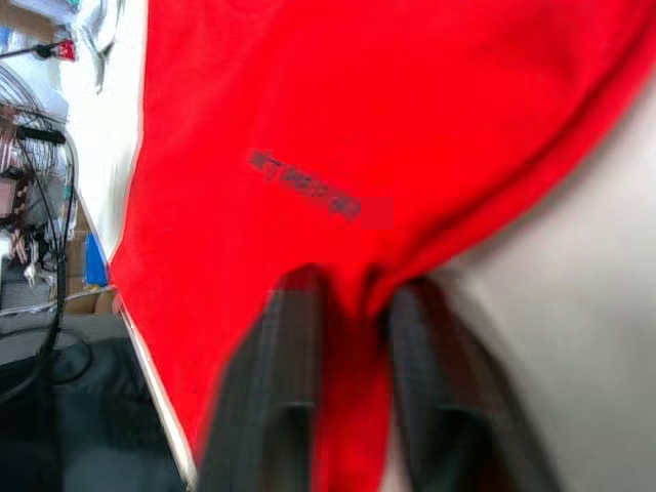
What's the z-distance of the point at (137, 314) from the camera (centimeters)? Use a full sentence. The depth of the point at (137, 314) is 19.9 centimeters.
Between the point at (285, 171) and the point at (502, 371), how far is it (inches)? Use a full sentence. The straight-line distance between the point at (502, 371) and the point at (285, 171) is 3.0 inches.
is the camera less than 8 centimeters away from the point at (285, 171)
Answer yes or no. No
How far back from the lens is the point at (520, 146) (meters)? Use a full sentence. The z-distance from the camera to the point at (520, 146) is 0.074 meters.
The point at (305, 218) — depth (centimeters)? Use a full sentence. The point at (305, 218) lies at roughly 10.7 centimeters from the camera.
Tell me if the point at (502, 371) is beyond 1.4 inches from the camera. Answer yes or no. Yes
